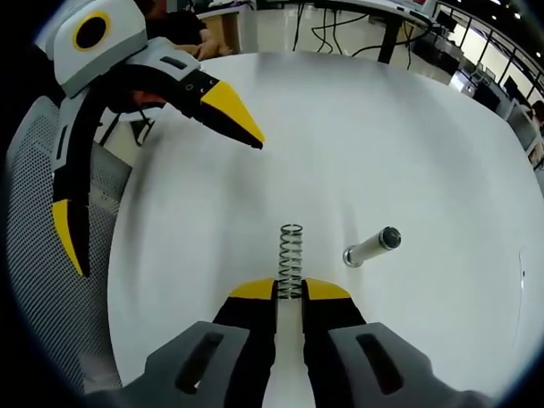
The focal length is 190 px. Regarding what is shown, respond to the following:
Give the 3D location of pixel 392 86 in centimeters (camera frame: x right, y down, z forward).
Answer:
(20.7, -20.5, 23.4)

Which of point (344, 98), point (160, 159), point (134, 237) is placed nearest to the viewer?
point (134, 237)

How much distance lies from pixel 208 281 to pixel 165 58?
0.549ft

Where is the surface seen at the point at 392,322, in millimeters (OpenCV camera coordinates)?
(90, 92, 102)

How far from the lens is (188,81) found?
93mm

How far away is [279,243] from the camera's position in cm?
13.7

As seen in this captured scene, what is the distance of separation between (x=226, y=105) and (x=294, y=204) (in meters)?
0.090

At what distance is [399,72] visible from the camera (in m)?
0.268

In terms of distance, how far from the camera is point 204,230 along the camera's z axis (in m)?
0.144

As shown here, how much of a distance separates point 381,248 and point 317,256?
58mm

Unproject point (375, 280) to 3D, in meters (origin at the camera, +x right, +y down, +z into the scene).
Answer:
(0.076, 0.058, 0.119)

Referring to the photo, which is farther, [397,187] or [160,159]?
[160,159]

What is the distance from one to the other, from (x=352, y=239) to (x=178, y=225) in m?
0.141

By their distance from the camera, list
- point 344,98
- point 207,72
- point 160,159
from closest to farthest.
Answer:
point 160,159 → point 344,98 → point 207,72

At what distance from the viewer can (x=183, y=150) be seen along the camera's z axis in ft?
0.601

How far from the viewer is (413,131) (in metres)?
0.184

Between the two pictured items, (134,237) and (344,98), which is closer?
(134,237)

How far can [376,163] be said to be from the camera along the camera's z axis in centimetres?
16.3

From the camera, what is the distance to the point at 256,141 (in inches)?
4.23

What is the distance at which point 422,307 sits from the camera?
4.01 inches

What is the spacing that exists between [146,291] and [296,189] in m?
0.158

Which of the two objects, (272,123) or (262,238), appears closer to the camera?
(262,238)

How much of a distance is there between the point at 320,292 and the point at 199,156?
0.531ft
